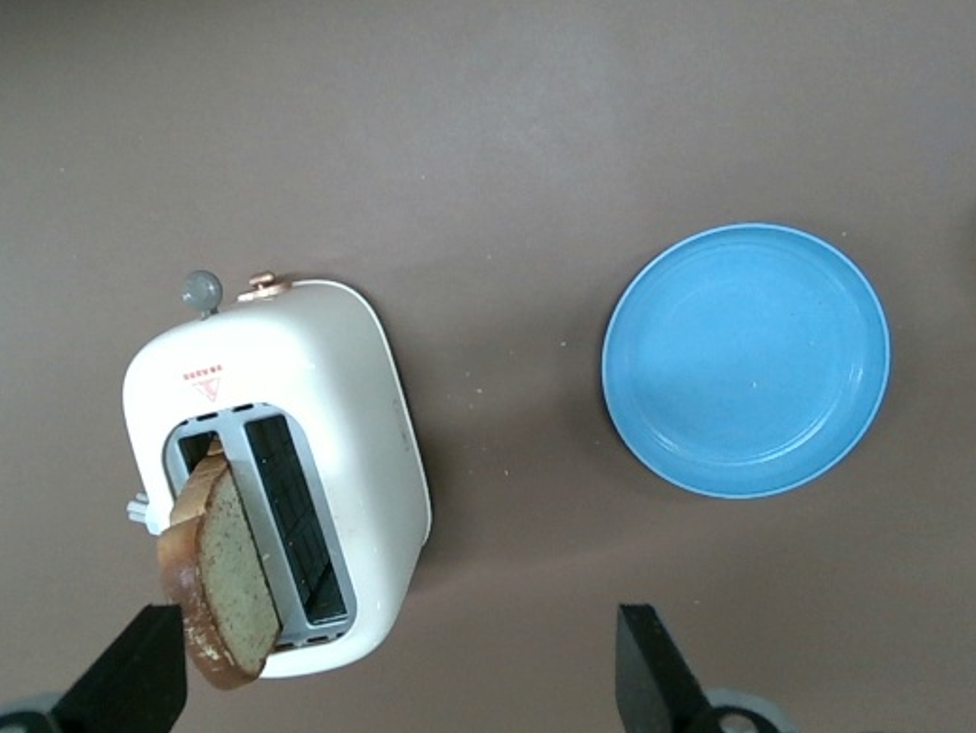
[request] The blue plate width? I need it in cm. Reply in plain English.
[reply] Probably around 19.9 centimetres.
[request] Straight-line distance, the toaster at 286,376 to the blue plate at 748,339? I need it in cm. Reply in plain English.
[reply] They're about 33.3 centimetres apart.
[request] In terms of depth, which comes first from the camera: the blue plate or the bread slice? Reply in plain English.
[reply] The bread slice.
